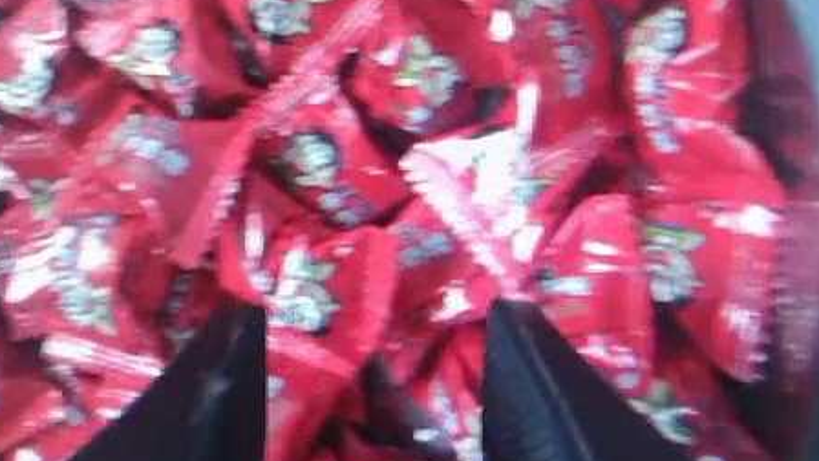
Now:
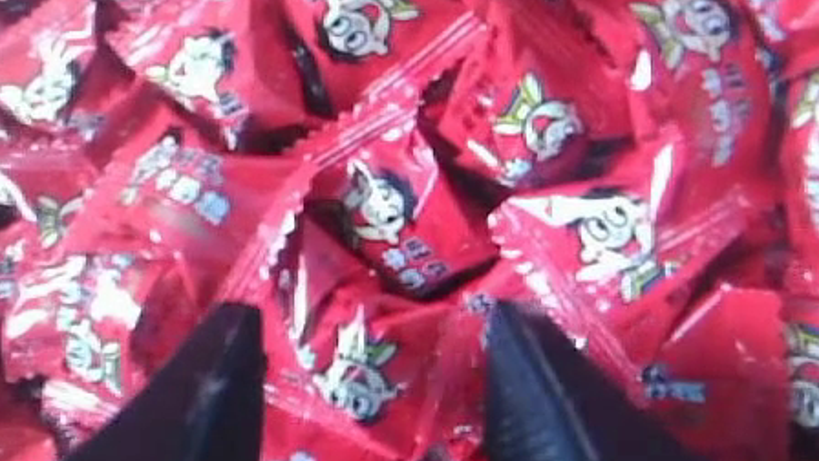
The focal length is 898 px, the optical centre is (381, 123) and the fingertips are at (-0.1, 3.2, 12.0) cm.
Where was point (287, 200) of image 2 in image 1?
[236, 155]
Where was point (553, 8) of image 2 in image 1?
out of view
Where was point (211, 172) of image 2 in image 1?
[169, 134]
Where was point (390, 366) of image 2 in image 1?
[331, 281]
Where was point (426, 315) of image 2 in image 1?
[356, 237]
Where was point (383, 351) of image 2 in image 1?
[324, 269]
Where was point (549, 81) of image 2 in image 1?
[433, 40]
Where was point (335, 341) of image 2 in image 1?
[283, 264]
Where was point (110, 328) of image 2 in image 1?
[98, 276]
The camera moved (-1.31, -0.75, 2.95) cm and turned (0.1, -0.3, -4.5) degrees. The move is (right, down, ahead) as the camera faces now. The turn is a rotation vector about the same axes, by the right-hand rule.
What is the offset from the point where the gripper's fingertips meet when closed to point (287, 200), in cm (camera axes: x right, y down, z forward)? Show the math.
In image 1: (236, 155)
Lens distortion: small
Corrected for the turn = (236, 155) rotated by (-0.1, 0.3, 4.5) degrees = (239, 145)
Parallax in y = 145 − 200 = -55 px
Pixels from centre = 145 − 123 = 22 px
Depth = (focal length × move down − pixels from centre × move ahead) / parallax = (898 × (-0.75) − 22 × 2.95) / (-55) = (-673.5 − 64.9) / (-55) = -738.4 / (-55) = 13.4 cm
Right of the camera = (x − centre x) × depth / focal length = (287 − 381) × 13.4 / 898 = -1.4 cm
Down from the camera = (y − centre y) × depth / focal length = (200 − 123) × 13.4 / 898 = 1.1 cm
Offset = (right, down, depth) − fingertips = (-1.4, 1.1, 13.4) − (-0.1, 3.2, 12.0) = (-1.3, -2.1, 1.4) cm
Is that point where the fingertips would close? no
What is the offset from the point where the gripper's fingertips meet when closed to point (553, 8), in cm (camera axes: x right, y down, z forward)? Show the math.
In image 1: out of view, so can't triangulate
Depth by eye ≈ 13.2 cm
Right of the camera = (x − centre x) × depth / focal length = (553 − 381) × 13.2 / 898 = 2.5 cm
Down from the camera = (y − centre y) × depth / focal length = (8 − 123) × 13.2 / 898 = -1.7 cm
Offset = (right, down, depth) − fingertips = (2.5, -1.7, 13.2) − (-0.1, 3.2, 12.0) = (2.6, -4.9, 1.2) cm
Is that point where the fingertips would close? no
